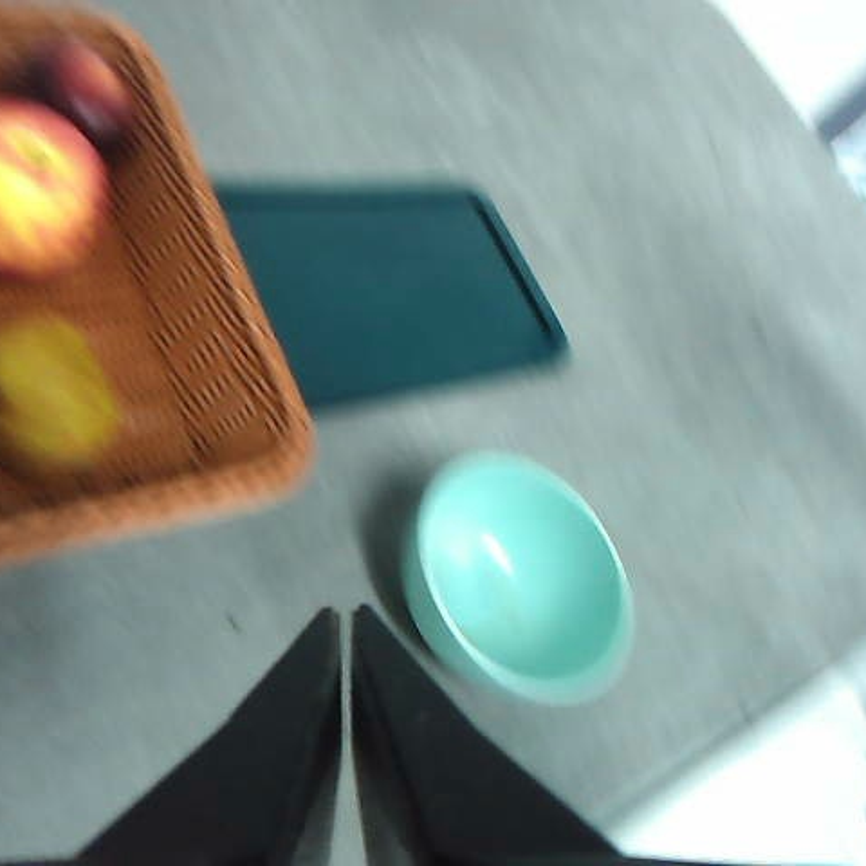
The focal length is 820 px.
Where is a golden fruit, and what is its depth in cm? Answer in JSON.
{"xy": [47, 392], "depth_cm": 32.9}
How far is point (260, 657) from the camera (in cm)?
37.4
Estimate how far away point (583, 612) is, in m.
0.433
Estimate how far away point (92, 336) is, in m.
0.406
